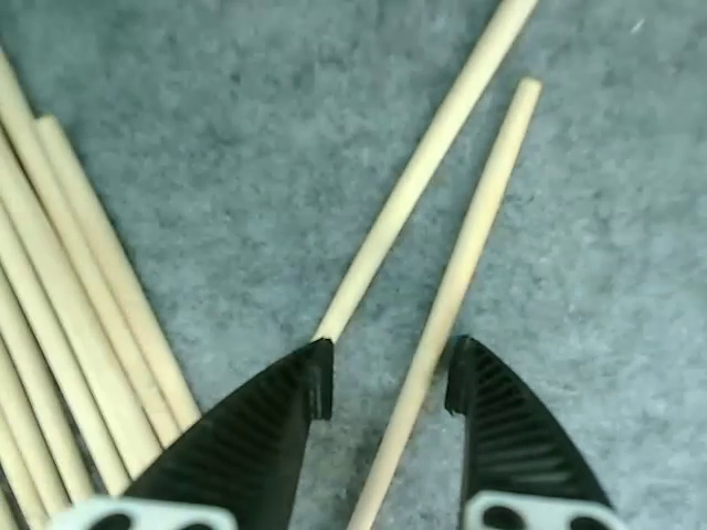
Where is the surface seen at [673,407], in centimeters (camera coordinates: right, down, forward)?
(7.7, 3.6, 12.5)

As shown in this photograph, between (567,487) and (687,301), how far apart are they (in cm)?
6.1

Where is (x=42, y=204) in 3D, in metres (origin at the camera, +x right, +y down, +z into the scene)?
(-0.071, -0.013, 0.110)

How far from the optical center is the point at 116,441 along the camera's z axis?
0.415ft

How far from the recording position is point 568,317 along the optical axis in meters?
0.12

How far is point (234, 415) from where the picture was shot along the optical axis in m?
0.10

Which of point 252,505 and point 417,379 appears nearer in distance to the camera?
point 252,505

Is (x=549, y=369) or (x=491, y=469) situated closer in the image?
(x=491, y=469)

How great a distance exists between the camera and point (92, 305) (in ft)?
0.38

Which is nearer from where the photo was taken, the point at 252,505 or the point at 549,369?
the point at 252,505

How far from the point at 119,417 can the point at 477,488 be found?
91mm

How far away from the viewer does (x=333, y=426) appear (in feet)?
0.42

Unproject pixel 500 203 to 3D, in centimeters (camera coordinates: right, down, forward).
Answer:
(2.9, -1.3, 10.8)

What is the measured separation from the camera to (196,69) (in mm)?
100

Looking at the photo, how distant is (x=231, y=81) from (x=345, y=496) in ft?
0.35

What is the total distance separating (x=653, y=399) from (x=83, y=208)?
141 millimetres

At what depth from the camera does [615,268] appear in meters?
0.11

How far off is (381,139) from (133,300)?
6.7 cm

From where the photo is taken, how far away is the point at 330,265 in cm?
11.3

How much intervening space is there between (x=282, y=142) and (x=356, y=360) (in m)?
0.05

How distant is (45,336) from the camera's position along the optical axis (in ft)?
0.39
